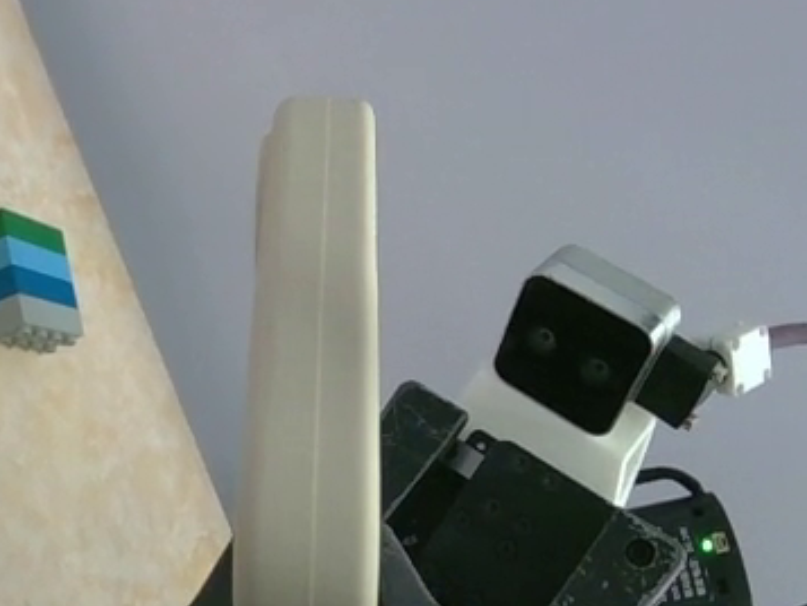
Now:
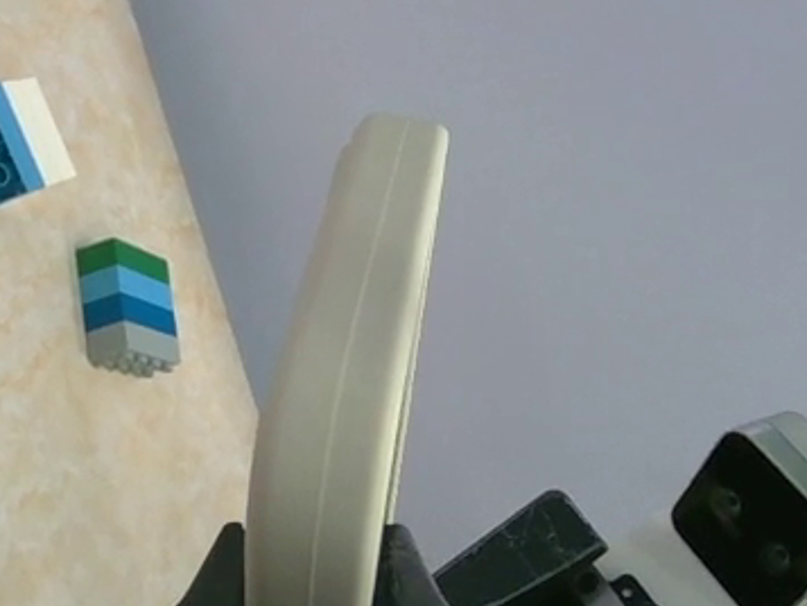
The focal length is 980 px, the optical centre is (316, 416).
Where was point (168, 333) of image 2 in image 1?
[67, 305]
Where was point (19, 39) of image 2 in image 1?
out of view
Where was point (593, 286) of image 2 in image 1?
[501, 231]
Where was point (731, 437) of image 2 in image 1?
moved
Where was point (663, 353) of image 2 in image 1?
hidden
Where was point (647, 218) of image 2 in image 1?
[549, 159]
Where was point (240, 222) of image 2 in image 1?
[140, 191]
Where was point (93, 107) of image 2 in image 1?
out of view
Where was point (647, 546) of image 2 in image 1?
moved
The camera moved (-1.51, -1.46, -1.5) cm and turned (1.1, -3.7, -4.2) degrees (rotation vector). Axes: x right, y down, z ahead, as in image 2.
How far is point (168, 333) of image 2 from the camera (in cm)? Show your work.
Match in image 1: (67, 305)
Lens distortion: small
With the camera's turn undone = (67, 305) rotated by (-1.1, 3.7, 4.2) degrees = (142, 310)
Disparity in x = 142 - 168 = -26 px
Pixels from centre = 142 - 316 = -174 px
Depth = (focal length × move right - pixels from centre × move ahead) / disparity = (980 × (-1.51) - (-174) × (-1.5)) / (-26) = (-1479.8 - 261) / (-26) = -1740.8 / (-26) = 67.0 cm
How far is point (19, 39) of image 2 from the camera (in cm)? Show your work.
Match in image 1: out of view, so can't triangulate
Depth by eye ≈ 64.5 cm
